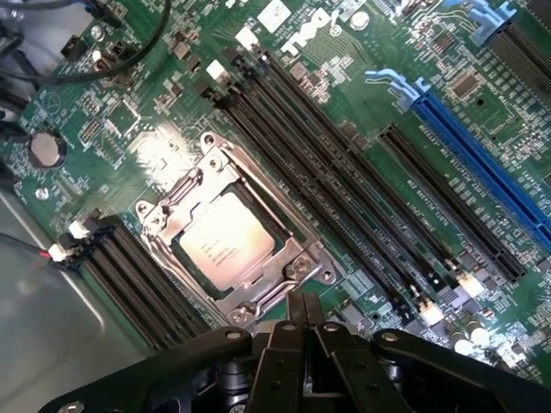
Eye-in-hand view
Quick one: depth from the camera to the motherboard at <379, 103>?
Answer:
0.161m.
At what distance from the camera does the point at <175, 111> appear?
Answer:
0.183m.
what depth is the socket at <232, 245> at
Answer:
0.177m.
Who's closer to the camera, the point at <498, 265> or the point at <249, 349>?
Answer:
The point at <249, 349>.
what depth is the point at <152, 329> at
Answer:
0.201m.
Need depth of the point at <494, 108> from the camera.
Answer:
0.151m.
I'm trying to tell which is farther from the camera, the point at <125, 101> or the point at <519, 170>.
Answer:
The point at <125, 101>.
